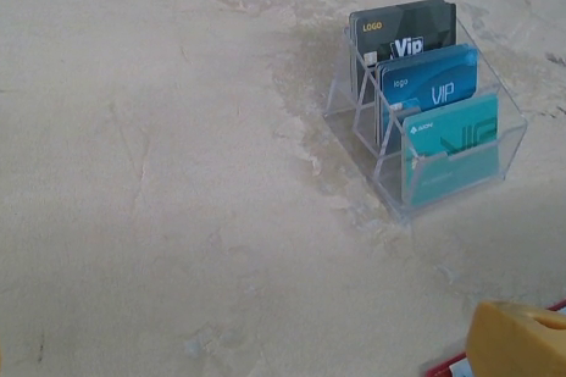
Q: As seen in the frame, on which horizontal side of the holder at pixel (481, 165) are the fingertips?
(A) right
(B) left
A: (B) left
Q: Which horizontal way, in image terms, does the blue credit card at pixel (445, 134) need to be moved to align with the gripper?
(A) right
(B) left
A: (B) left
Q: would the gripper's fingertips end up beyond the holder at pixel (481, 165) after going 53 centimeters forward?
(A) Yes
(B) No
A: (A) Yes
